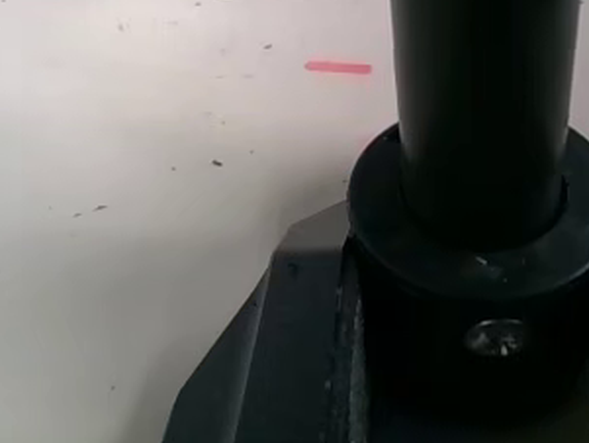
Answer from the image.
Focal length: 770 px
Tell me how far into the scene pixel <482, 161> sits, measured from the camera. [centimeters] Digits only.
6.7
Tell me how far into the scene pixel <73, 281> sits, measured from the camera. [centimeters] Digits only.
10.7
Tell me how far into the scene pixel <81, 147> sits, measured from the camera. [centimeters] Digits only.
12.2
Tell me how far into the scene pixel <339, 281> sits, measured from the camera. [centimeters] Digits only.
7.2
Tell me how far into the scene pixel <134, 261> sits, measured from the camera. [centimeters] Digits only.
10.8
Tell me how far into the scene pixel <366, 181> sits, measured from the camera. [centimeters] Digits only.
8.0
